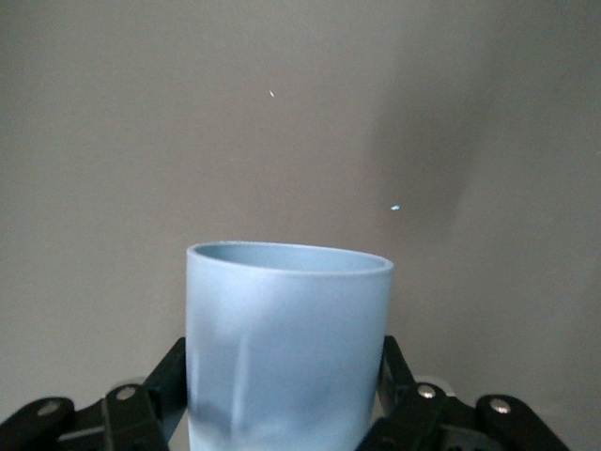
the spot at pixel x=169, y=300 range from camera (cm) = 37.4
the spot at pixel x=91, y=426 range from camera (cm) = 10.3
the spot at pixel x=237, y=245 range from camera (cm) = 18.8
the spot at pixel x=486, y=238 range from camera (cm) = 34.6
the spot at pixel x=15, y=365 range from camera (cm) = 39.8
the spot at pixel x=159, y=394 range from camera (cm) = 11.8
